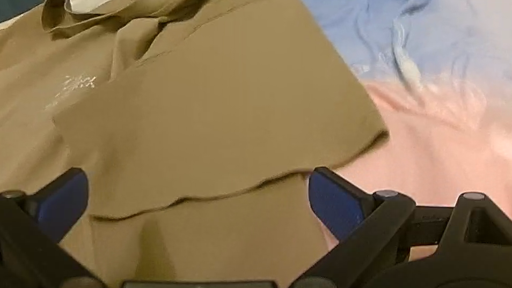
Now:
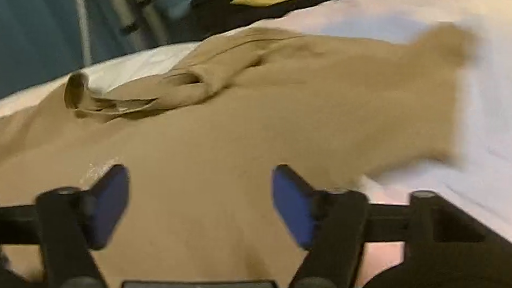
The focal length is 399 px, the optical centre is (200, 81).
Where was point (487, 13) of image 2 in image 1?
out of view
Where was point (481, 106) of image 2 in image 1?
out of view
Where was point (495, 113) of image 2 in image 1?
out of view
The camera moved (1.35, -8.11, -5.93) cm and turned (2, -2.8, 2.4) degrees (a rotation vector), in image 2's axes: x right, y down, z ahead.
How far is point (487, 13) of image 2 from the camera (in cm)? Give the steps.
Same point in image 1: out of view, so can't triangulate
Depth by eye ≈ 35.8 cm
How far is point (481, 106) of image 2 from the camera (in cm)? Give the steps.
Same point in image 1: out of view, so can't triangulate
Depth by eye ≈ 28.2 cm
